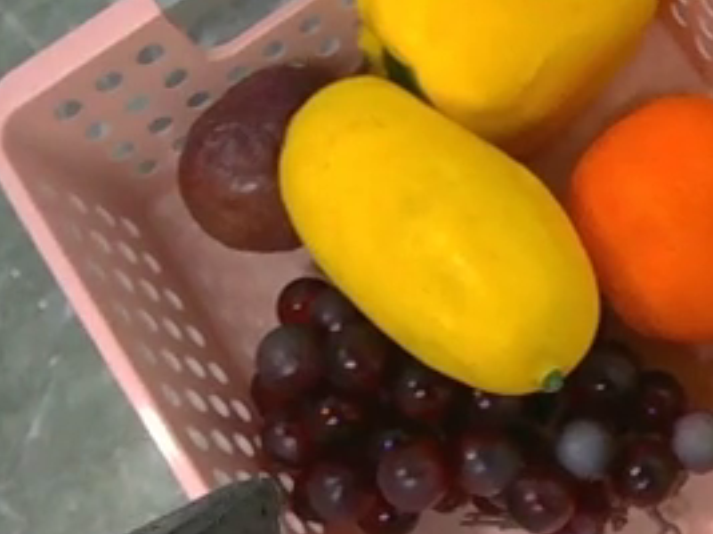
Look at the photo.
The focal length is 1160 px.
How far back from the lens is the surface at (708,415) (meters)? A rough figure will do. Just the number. 0.34
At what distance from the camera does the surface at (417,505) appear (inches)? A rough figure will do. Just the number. 13
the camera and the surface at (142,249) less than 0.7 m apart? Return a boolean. true
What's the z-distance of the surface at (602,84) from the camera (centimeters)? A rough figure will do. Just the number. 38
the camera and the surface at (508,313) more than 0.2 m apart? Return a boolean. true
